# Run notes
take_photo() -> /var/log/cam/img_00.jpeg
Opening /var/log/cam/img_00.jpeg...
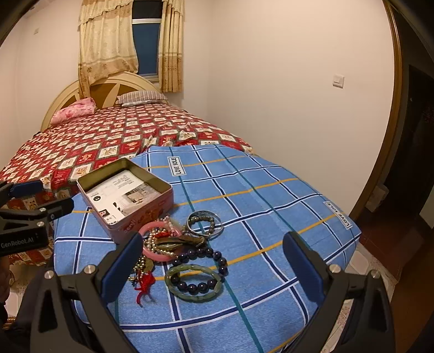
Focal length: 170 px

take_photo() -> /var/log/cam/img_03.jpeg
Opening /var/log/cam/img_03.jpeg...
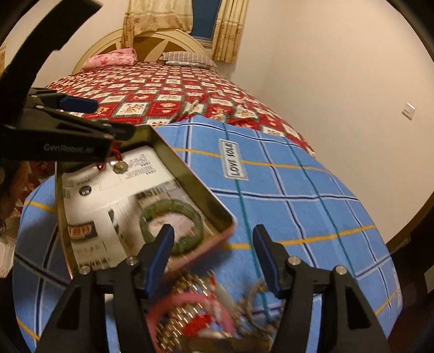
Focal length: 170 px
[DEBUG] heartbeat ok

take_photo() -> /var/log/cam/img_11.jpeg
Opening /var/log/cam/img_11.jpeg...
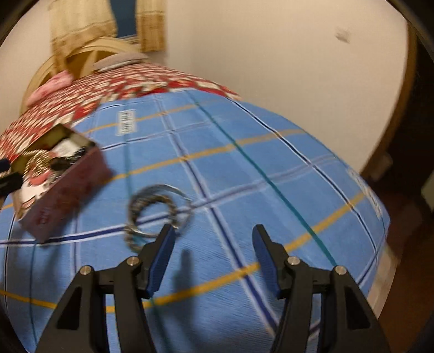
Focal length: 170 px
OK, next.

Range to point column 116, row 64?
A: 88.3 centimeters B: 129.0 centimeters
B
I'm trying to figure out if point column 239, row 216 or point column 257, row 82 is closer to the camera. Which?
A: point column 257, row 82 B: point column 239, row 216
B
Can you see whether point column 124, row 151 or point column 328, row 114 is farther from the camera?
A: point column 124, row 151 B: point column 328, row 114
B
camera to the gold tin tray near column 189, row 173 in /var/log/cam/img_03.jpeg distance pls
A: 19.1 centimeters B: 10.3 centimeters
A
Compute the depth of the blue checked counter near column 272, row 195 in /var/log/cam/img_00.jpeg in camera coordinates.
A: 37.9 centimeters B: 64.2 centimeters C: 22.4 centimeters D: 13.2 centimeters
A
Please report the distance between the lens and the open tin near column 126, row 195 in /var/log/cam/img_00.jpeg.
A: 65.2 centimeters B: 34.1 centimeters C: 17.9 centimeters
B
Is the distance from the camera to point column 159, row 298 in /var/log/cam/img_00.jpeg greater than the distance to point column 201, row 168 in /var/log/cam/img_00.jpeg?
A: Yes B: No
B
